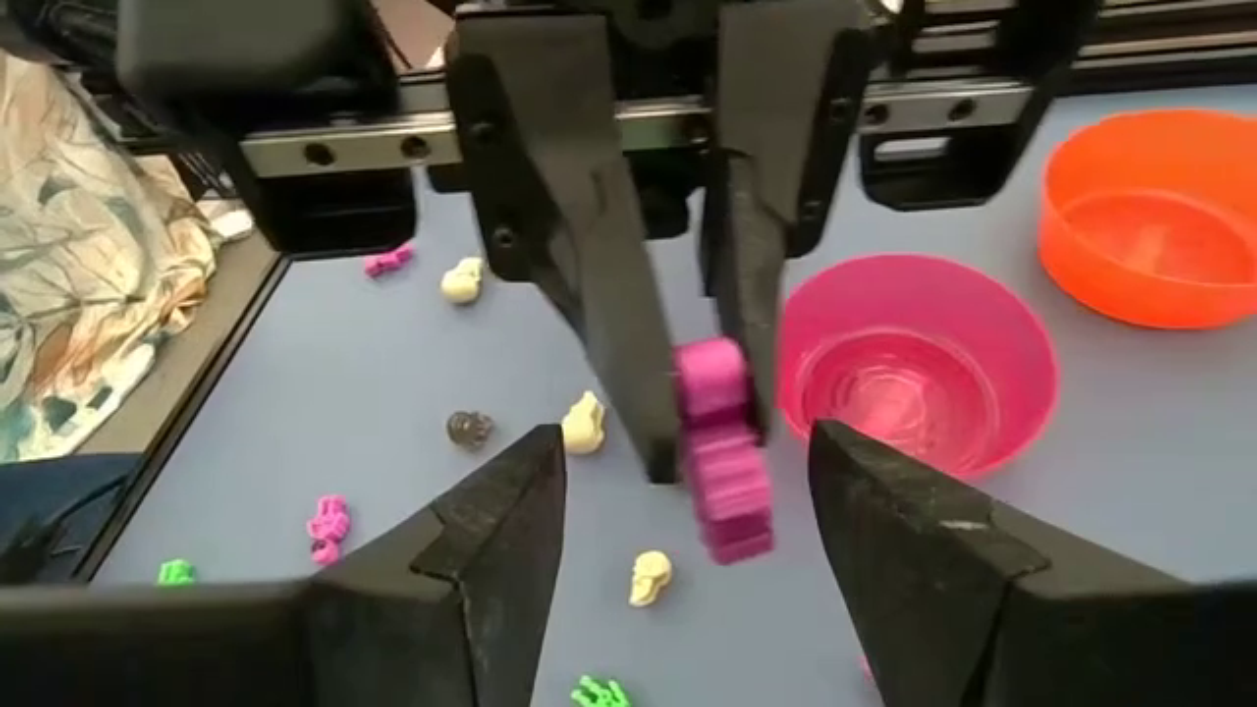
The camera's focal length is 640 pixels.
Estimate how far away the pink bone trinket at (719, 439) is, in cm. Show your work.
True size ≈ 3.4 cm
Edge pixels: (700, 342), (743, 558)
Size in pixels = √((743 − 700)² + (558 − 342)²) = 220 px
Distance from the camera = focal length × true size ÷ size in pixels = 640 × 3.4 ÷ 220 = 9.9 cm
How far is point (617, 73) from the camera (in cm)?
13.2
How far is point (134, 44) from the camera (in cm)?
10.7
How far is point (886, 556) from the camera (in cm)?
8.1
